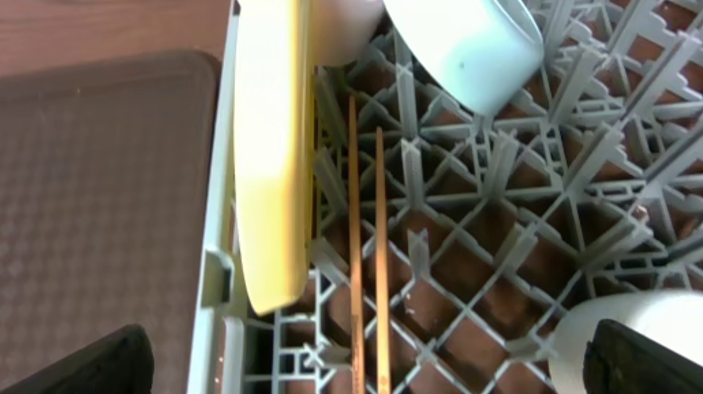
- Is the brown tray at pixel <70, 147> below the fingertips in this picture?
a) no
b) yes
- a
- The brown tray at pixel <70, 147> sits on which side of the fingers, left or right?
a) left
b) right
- a
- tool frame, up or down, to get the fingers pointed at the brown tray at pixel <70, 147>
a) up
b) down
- b
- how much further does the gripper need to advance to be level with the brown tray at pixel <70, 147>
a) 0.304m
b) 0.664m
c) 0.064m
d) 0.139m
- a
